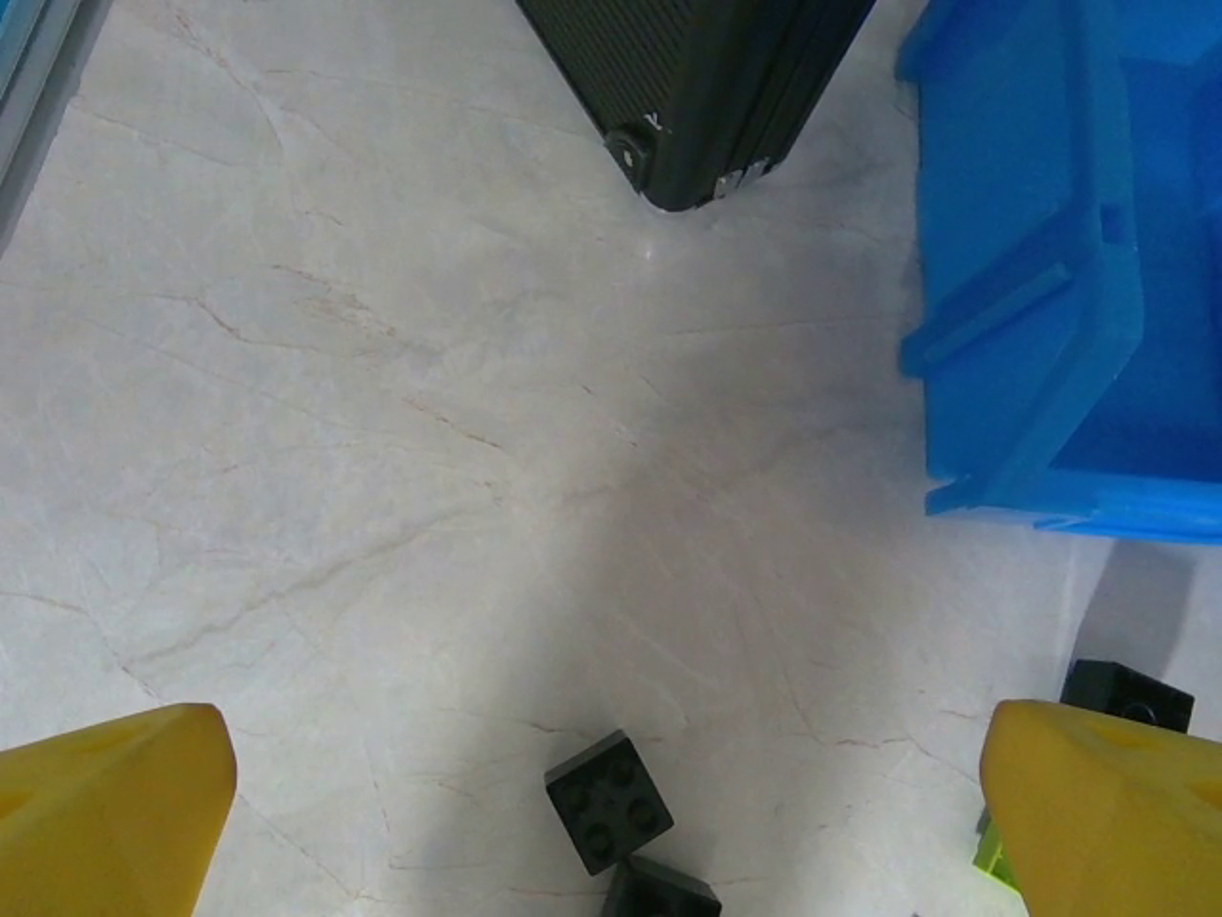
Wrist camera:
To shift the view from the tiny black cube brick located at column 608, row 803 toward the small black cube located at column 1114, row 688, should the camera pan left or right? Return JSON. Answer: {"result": "right"}
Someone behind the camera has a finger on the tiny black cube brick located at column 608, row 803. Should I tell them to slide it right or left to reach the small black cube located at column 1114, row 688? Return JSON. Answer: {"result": "right"}
